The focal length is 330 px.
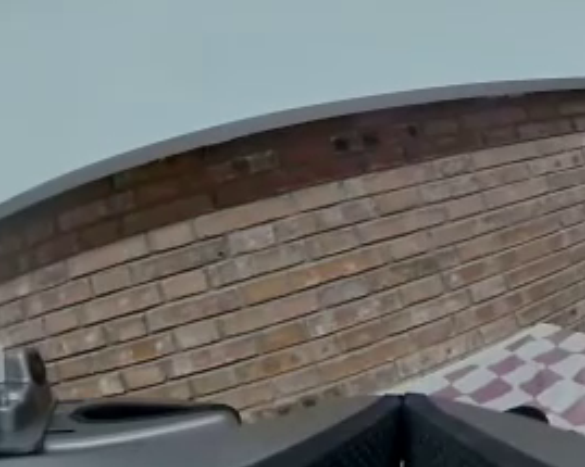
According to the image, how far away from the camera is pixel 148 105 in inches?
27.15

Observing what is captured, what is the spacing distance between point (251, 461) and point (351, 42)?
780 millimetres

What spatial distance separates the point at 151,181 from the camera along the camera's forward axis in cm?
82.6

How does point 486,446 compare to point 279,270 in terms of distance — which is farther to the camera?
point 279,270

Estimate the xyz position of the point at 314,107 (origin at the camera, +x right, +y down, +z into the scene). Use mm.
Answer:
(36, -267, 688)

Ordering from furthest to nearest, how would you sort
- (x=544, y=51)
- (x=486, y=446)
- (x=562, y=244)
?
(x=562, y=244)
(x=544, y=51)
(x=486, y=446)

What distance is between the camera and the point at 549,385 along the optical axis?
0.456m

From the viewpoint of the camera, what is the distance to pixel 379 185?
788mm

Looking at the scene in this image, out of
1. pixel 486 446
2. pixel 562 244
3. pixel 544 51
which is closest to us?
pixel 486 446

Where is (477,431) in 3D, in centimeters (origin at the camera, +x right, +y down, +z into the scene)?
(4.6, 5.5, 7.1)

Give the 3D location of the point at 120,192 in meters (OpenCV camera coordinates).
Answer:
(-0.425, -0.098, 0.829)

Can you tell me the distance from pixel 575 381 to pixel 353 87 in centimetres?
75.2

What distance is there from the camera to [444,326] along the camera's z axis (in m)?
0.748

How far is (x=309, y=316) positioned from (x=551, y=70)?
0.912 meters

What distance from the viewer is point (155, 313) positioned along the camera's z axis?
0.803 metres

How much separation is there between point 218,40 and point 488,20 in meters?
0.664

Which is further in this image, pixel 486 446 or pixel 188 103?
pixel 188 103

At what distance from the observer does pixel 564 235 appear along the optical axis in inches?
29.14

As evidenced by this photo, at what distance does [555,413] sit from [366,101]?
727mm

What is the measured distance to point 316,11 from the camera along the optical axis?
683 mm

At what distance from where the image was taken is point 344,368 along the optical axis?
0.761 m

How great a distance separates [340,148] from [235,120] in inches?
10.33

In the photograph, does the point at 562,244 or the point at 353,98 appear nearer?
the point at 353,98
